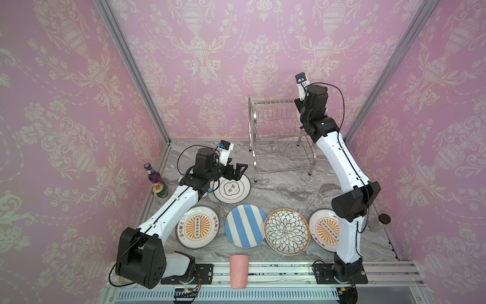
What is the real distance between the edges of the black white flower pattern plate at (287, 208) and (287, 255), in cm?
20.3
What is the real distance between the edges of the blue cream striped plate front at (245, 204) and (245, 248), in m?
0.197
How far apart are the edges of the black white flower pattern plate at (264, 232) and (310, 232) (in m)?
0.205
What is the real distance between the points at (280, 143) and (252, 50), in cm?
57.5
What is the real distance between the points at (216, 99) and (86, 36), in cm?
55.7
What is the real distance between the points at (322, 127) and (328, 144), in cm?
5.6
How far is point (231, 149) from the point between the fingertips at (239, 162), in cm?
10.8
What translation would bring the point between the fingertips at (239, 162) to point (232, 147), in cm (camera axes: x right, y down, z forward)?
-2.3, -6.2, -8.6
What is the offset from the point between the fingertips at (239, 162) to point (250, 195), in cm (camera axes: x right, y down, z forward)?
5.3, 17.7, 16.2
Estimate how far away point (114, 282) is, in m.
0.747
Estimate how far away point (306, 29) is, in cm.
78.3
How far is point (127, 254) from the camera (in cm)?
42.2
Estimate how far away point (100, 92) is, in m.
0.721
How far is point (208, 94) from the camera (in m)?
1.019
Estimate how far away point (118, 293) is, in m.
0.726
